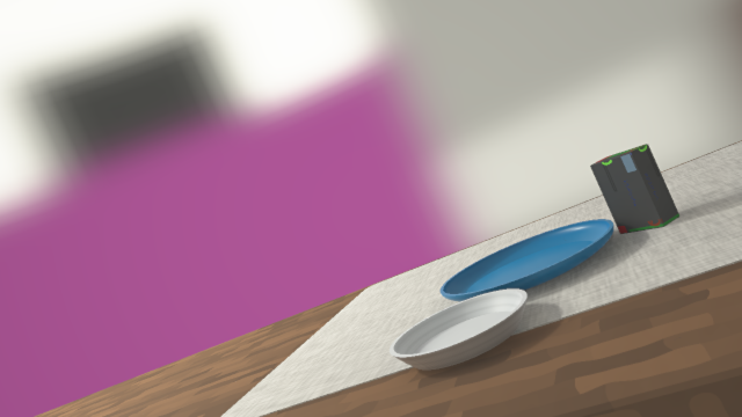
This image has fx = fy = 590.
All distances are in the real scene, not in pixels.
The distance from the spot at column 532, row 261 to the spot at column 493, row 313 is 11.5 cm.
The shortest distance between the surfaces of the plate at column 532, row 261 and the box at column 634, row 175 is 0.5 cm.
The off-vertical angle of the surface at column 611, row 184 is 0°.
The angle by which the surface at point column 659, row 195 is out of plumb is 0°.
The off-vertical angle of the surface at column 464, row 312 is 37°.
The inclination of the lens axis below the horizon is 1°.
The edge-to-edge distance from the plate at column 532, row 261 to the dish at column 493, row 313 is 0.5 cm.
